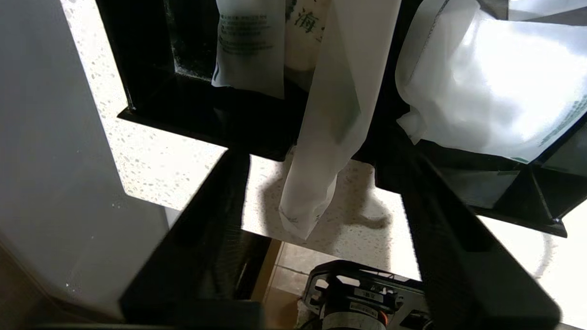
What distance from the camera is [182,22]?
0.158 meters

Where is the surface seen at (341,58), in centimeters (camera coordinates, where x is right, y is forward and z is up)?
(1.8, 11.6, 3.9)

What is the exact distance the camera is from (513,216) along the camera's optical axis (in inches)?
5.34

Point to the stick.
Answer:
(326, 138)

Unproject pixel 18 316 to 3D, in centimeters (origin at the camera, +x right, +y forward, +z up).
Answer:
(-98.5, 111.4, -54.3)

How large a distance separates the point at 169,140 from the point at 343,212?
13.8 cm

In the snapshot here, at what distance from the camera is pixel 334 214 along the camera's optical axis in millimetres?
237

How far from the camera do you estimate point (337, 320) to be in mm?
385

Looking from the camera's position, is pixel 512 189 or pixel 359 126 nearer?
pixel 359 126

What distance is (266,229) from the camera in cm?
27.1

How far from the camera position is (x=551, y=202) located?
0.137 meters

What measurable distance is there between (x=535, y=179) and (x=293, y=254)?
52.56 inches

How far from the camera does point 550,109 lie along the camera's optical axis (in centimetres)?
12.1

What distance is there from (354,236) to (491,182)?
0.118 m

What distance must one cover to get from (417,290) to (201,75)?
0.366 m

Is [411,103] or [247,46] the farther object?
[247,46]

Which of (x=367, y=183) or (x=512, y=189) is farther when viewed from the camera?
(x=367, y=183)

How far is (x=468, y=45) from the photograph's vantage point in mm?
115
